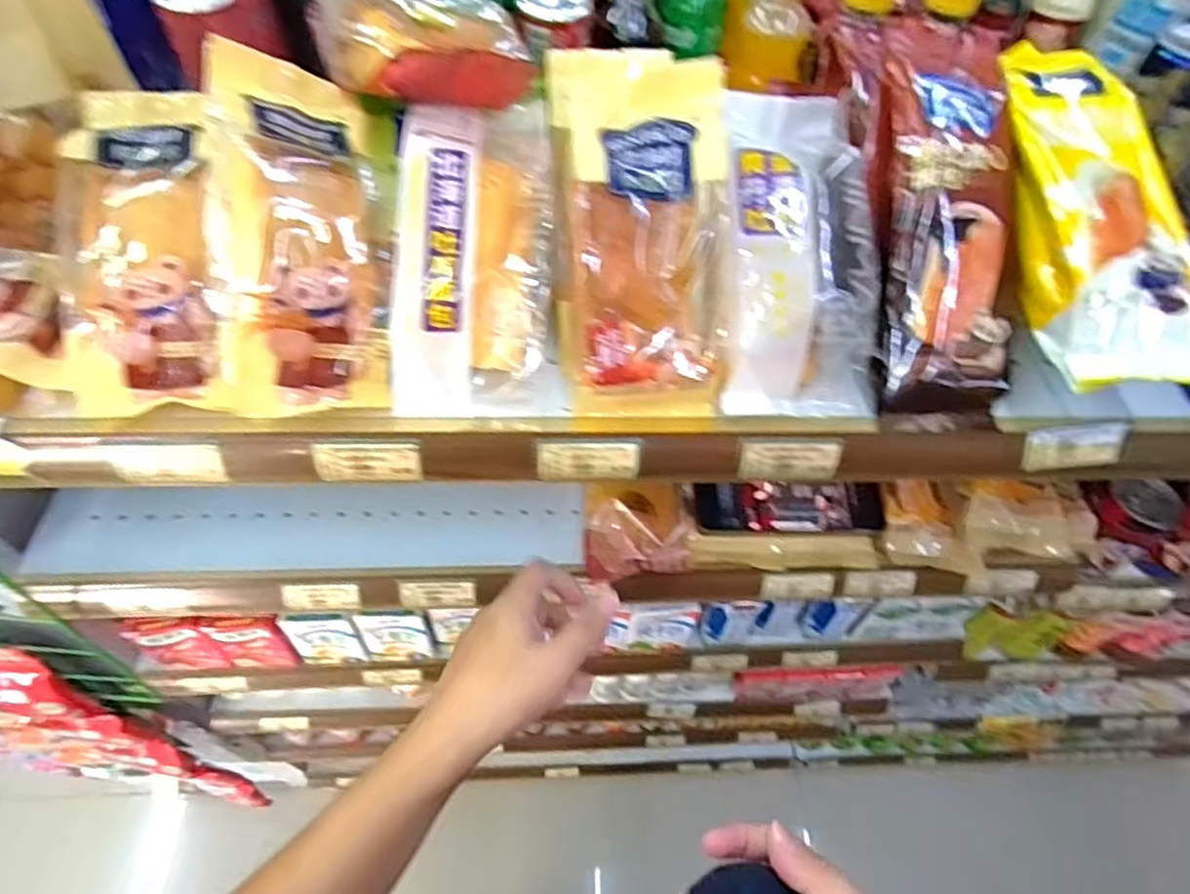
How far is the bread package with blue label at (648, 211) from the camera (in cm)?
37.7
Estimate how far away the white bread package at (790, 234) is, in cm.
40.6
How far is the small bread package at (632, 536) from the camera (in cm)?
55.7
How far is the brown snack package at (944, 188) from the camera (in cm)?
42.6
